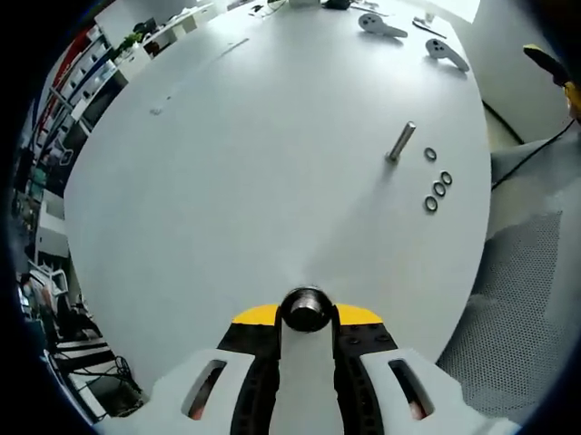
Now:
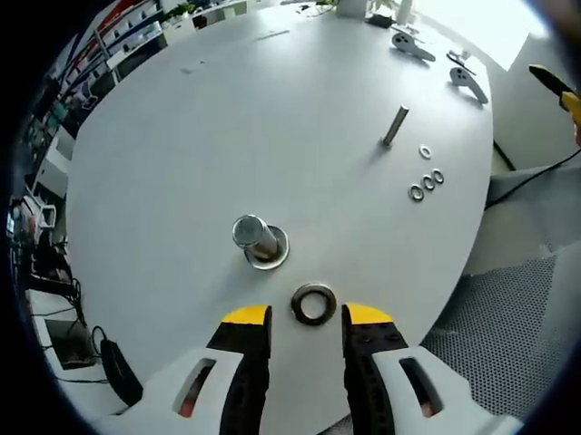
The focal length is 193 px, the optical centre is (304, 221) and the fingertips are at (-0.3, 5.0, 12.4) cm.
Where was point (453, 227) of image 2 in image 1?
[467, 226]
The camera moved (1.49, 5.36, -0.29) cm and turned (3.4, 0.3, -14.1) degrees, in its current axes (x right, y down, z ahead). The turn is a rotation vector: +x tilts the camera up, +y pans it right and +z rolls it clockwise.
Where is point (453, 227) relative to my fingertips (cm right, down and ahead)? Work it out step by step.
Match in image 1: (467, 226)
Lens distortion: too large to triangulate
Estimated depth ~ 16.8 cm
Right of the camera ~ 16.6 cm
Down from the camera ~ 0.7 cm
Offset = (right, down, depth) - fingertips = (16.6, 0.7, 16.8) - (-0.3, 5.0, 12.4) = (16.9, -4.3, 4.4) cm
Would closing now pinch that exact spot? no
